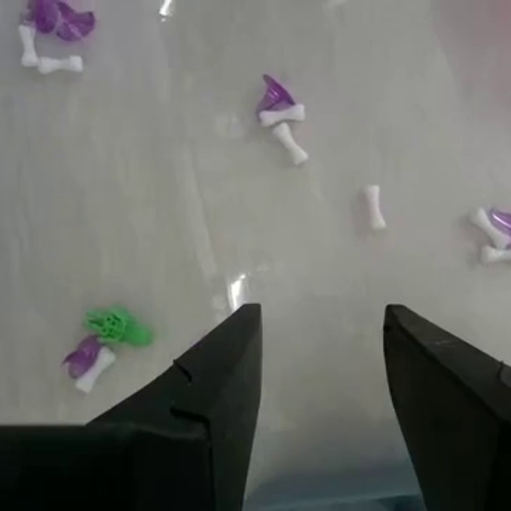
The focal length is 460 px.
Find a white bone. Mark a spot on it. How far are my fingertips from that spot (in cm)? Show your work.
Where the fingertips would meet: at (335, 331), depth ≈ 10.9 cm
White bone: at (104, 361), depth ≈ 24.2 cm
Ahead = object depth − fingertip depth = 24.2 − 10.9 = 13.3 cm
Right of the fingertips ≈ -10.8 cm
Down from the fingertips ≈ 3.8 cm
Distance = √(ahead² + right² + down²) = √(13.3² + (-10.8)² + 3.8²) = 17.5 cm
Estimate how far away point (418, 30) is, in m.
0.265
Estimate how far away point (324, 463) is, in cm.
23.3
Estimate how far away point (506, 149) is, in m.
0.253
